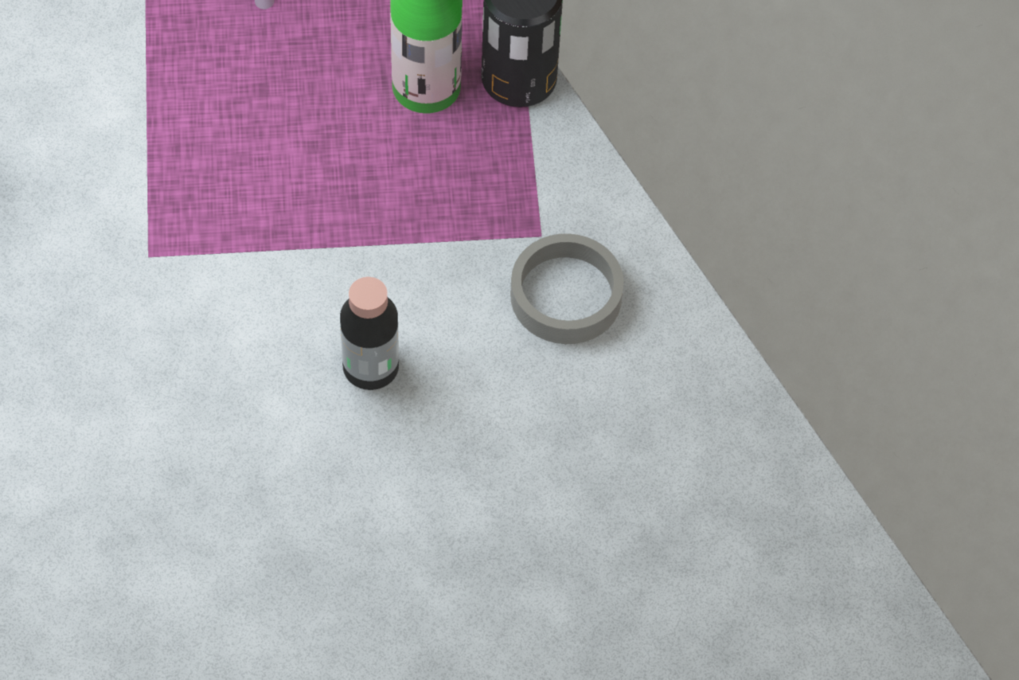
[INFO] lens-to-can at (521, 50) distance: 7.1 ft
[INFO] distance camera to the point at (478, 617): 6.5 ft
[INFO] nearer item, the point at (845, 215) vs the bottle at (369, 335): the bottle at (369, 335)
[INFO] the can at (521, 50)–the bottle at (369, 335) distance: 1.0 ft
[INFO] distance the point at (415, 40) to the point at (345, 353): 0.9 ft
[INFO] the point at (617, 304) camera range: 6.9 ft
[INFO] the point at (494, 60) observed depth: 7.2 ft
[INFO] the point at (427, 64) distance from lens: 7.1 ft
